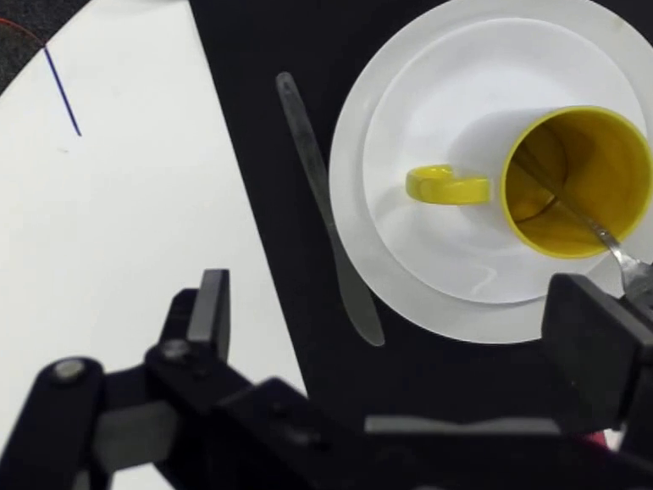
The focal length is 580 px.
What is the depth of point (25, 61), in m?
1.129
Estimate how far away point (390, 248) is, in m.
0.403
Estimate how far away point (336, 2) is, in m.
0.395
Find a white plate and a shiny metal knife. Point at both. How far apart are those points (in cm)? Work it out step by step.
White plate: pixel (489, 324), depth ≈ 41.4 cm
Shiny metal knife: pixel (357, 300), depth ≈ 44.0 cm
Offset in the image plane ≈ 9.1 cm
Depth offset = 44.0 - 41.4 = 2.6 cm
Distance = √(offset in the image plane² + depth offset²) = √(9.1² + 2.6²) = 9.5 cm
